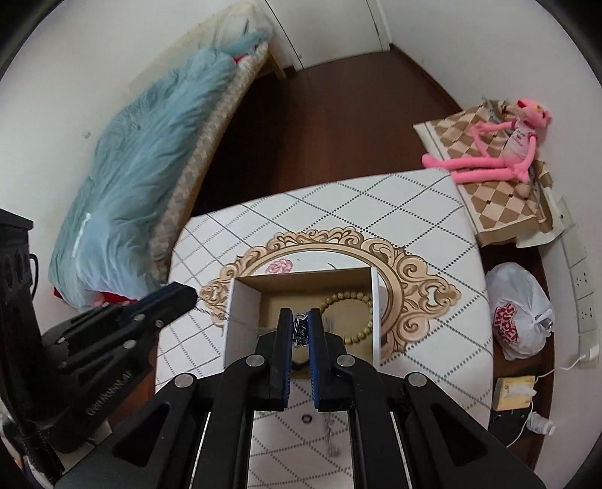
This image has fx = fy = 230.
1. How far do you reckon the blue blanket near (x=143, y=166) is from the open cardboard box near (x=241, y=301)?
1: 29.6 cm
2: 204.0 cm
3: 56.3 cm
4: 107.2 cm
3: 56.3 cm
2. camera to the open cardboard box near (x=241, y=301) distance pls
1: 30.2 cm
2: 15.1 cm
1: 30.2 cm
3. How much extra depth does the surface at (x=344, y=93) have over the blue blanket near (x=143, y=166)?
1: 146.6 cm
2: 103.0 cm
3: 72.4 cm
3: 72.4 cm
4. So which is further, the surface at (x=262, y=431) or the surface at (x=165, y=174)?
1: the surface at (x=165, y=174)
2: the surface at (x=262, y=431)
1: the surface at (x=165, y=174)
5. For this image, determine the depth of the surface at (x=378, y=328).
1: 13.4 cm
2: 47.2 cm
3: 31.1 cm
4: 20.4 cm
4: 20.4 cm
